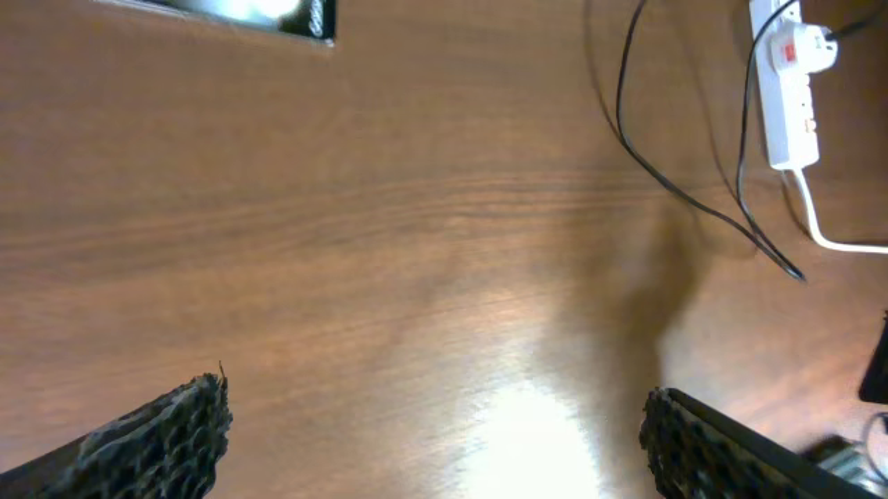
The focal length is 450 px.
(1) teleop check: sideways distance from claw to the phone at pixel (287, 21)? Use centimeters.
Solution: 11.4cm to the left
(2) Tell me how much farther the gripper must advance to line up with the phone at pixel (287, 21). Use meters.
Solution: Roughly 0.295m
